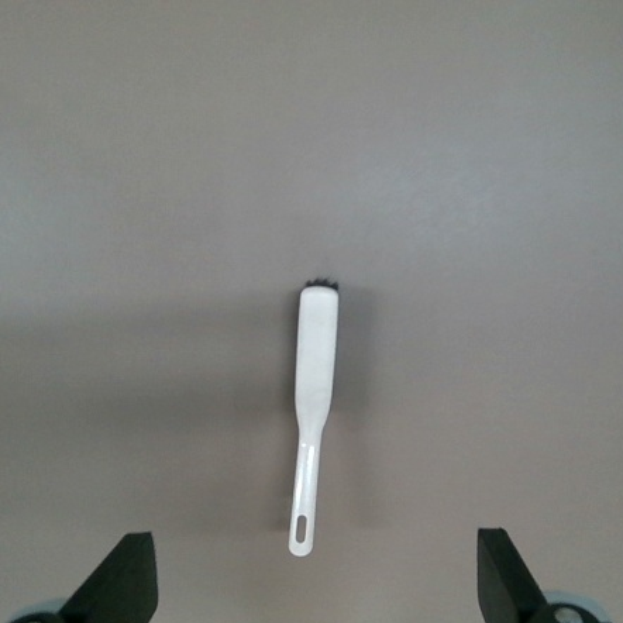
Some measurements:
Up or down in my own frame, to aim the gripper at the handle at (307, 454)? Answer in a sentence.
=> In the end effector's frame, the vertical direction toward the handle at (307, 454) is down.
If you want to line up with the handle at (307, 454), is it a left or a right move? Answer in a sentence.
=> The lateral correction needed for the handle at (307, 454) is to the left.
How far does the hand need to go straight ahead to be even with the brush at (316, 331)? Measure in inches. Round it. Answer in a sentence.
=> Only counting the approach direction, the brush at (316, 331) is forward of the fingertip plane by 15 in.
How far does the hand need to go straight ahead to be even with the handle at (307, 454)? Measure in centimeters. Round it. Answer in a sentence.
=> The handle at (307, 454) lies ahead of the gripper tips, along the gripper axis, by 39 cm.
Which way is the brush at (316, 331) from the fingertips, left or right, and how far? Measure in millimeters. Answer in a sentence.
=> The left/right displacement of the brush at (316, 331) relative to the tool tip is 22 mm left.
